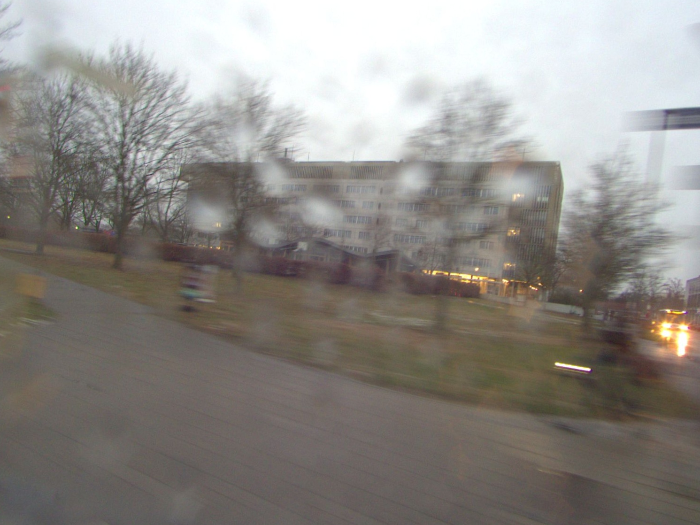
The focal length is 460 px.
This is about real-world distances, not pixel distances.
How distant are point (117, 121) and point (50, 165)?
2.79 ft

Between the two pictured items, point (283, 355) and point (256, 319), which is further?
point (256, 319)

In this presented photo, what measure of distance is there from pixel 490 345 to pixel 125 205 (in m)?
22.8

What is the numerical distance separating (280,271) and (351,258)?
19822 mm

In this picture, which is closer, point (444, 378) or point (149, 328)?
point (444, 378)

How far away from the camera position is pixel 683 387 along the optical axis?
11.6 meters

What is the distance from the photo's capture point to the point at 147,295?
13.5 m

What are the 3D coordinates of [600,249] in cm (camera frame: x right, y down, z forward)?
(1190, -58, 2269)

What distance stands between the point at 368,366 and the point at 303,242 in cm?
4484

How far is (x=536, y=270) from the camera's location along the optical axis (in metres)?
69.0

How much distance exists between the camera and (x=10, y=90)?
3989mm

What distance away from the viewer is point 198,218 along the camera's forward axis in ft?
34.8

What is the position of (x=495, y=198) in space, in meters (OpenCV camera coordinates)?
(5.01, -2.11, 16.36)

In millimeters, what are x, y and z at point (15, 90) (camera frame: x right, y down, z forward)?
(-3028, -1490, 4108)

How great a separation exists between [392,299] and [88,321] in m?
30.7

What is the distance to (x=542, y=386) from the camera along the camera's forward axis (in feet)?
28.9

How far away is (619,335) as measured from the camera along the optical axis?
5938 millimetres

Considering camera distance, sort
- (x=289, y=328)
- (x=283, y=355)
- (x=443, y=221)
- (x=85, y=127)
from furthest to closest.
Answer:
(x=443, y=221)
(x=289, y=328)
(x=283, y=355)
(x=85, y=127)

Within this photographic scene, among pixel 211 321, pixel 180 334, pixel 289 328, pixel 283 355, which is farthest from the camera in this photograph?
pixel 289 328

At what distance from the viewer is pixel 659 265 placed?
20.2m

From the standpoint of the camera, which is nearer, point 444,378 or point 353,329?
point 444,378

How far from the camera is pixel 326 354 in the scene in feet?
27.8

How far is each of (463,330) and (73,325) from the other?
15741 millimetres
